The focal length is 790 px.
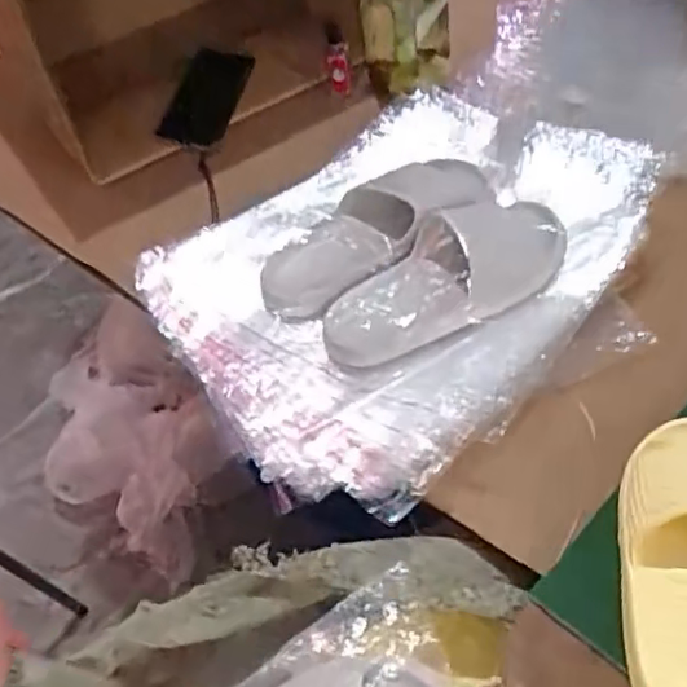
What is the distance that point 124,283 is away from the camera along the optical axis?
89.0 centimetres

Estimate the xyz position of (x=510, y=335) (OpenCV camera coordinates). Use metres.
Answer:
(0.151, -0.007, 0.694)

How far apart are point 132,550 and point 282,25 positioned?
88.8 centimetres

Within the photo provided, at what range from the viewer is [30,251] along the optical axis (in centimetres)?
197.6

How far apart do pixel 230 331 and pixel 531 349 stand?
28.2 centimetres

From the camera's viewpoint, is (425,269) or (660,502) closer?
(660,502)

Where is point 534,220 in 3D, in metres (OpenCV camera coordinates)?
(0.186, -0.118, 0.745)

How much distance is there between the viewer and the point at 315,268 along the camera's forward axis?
76.2 cm

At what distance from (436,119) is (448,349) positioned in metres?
0.330

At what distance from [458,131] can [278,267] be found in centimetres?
27.6

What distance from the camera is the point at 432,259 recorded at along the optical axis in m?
0.723

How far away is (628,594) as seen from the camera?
1.795ft

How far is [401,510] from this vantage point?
2.078 feet

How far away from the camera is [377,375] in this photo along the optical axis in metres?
0.689

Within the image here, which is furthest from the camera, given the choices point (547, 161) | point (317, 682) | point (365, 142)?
point (365, 142)

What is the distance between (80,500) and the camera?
57.62 inches

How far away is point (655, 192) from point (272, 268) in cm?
38.5

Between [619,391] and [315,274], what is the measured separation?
303mm

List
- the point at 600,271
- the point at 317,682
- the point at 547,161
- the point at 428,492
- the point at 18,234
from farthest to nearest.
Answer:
the point at 18,234 → the point at 547,161 → the point at 600,271 → the point at 428,492 → the point at 317,682

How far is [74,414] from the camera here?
154.3cm

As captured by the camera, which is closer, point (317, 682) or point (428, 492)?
point (317, 682)

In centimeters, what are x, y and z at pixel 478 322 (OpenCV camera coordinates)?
(12.2, -1.8, 69.3)

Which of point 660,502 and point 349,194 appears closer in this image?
point 660,502
